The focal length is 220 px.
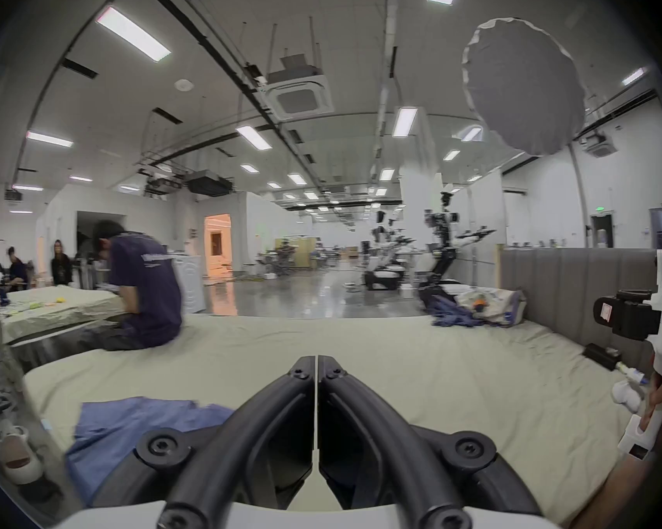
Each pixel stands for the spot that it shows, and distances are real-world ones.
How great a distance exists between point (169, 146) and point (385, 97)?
22.698 ft

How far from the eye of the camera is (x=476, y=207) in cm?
292.1

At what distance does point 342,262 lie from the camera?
756.5cm

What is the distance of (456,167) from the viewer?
6.94m

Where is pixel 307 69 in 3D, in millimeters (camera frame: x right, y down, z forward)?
(-298, -2911, 2431)

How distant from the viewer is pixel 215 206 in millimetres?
7095

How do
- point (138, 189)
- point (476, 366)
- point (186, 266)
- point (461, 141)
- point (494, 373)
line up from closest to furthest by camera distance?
1. point (494, 373)
2. point (476, 366)
3. point (186, 266)
4. point (138, 189)
5. point (461, 141)

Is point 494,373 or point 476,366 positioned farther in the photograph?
point 476,366

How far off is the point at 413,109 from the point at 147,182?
7816 mm

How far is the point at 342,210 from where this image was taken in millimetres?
7926

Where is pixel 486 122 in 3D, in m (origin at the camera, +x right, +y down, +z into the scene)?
(1.026, -0.911, 1.002)

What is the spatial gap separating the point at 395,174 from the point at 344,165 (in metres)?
2.10

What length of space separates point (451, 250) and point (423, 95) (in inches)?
207.65

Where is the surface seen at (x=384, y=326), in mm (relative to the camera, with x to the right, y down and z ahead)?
(260, 298, 1024)

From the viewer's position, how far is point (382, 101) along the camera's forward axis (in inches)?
162.32

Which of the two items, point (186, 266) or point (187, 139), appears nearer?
point (186, 266)

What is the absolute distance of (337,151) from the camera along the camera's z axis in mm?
7457

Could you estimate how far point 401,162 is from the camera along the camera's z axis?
6.03m

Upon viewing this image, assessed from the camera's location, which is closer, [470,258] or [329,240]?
[470,258]

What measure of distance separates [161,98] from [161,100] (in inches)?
3.22

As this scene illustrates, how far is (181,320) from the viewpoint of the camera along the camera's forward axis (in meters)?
0.88

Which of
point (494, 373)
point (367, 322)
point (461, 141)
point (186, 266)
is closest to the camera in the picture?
point (494, 373)

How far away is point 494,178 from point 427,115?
16.999 feet
